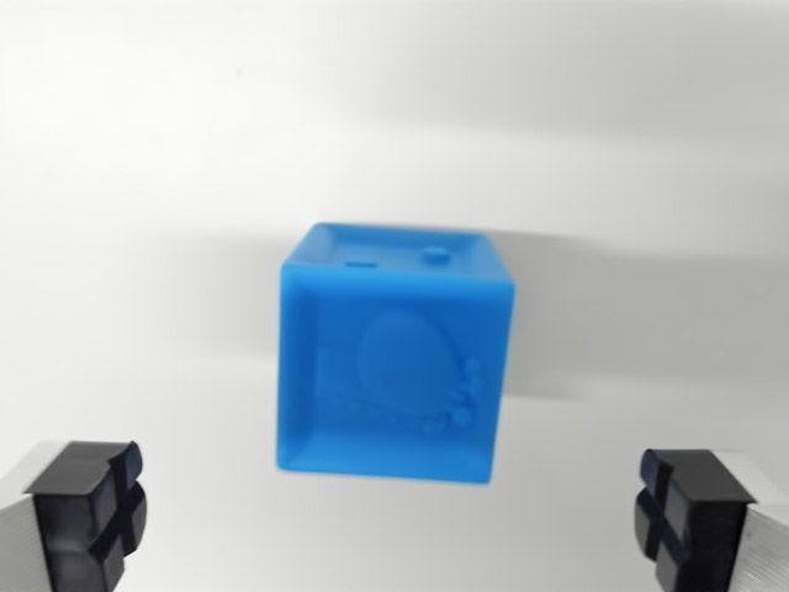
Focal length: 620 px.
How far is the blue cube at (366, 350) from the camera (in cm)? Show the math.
Real span: about 5.2 cm
Edge pixels: (280, 345), (504, 359)
Span in the image = sqrt((504 - 280)^2 + (359 - 345)^2) = 224 px
Distance from the camera = focal length * real span / span in the image = 620 * 5.2 / 224 = 14.4 cm
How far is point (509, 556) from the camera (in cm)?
22.2
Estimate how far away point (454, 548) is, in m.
0.221
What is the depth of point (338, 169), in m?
0.184
